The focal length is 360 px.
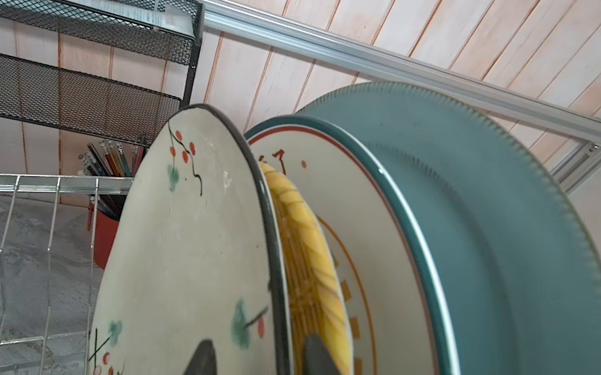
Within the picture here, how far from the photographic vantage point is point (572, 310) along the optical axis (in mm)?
115

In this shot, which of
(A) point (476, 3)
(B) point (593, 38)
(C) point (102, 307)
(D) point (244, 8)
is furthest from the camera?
(B) point (593, 38)

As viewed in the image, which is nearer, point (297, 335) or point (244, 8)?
point (297, 335)

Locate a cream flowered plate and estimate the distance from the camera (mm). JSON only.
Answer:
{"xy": [185, 265], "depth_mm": 163}

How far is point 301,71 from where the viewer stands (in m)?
0.535

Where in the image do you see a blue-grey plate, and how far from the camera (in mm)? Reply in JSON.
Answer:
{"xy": [503, 265], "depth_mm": 133}

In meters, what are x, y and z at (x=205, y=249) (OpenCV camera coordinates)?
(-0.041, 0.024, 0.148)

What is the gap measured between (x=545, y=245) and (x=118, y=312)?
0.211 meters

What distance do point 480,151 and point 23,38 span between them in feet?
1.764

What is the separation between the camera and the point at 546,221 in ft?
0.398

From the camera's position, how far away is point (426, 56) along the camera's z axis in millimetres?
558

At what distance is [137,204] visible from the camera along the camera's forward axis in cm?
21.1

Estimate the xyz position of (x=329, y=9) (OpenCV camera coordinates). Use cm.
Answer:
(3.8, -23.0, 47.8)

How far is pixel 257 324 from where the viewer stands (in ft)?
0.340

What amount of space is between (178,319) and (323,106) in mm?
129

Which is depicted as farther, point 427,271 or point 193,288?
point 193,288

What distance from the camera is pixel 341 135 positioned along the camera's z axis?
14.4 centimetres

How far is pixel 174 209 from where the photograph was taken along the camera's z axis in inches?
7.05

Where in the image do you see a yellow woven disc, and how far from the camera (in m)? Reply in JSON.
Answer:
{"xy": [302, 265], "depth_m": 0.124}

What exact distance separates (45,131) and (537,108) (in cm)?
78.6
